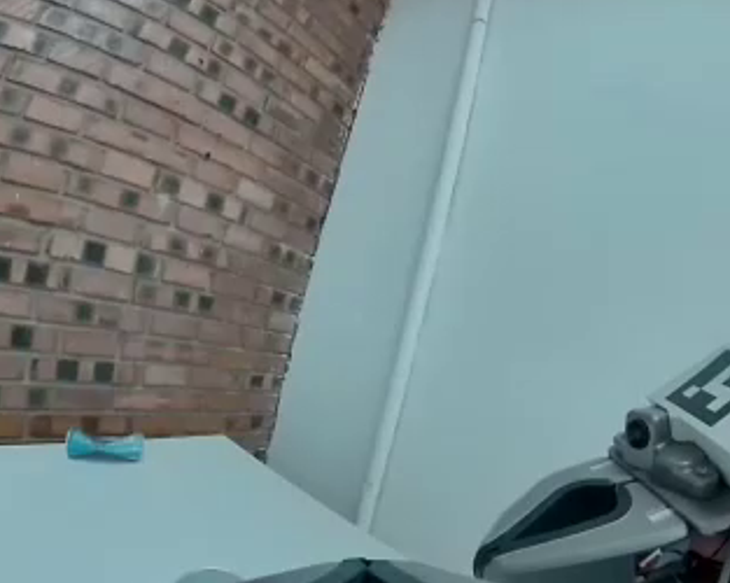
The estimated depth of the point at 155,211 from the camera is 73 cm.
A straight line from the point at 344,241 to the point at 397,390 would be 47 cm long.
The distance from the camera to the point at 344,241 is 104 cm.
For the point at 584,253 versus the point at 672,292, closer to the camera is the point at 672,292.
The picture puts the point at 397,390 at a depth of 78 cm.
